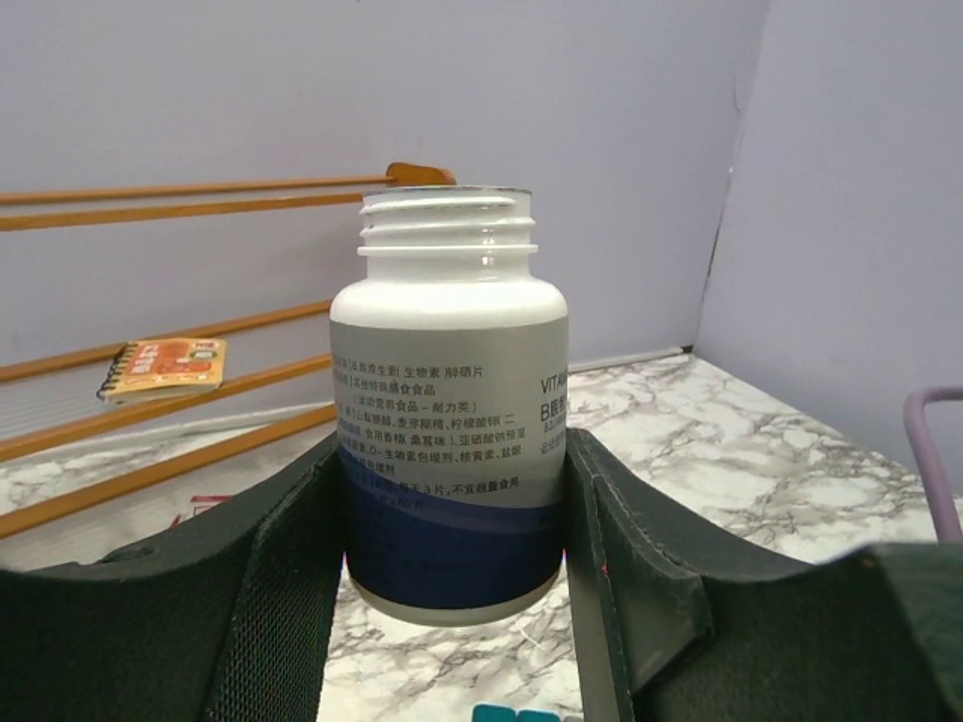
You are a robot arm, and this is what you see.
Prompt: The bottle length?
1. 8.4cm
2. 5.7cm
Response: 1

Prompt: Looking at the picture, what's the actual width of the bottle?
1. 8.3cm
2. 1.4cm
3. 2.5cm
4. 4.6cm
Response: 4

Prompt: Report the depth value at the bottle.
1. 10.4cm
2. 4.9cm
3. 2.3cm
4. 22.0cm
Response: 1

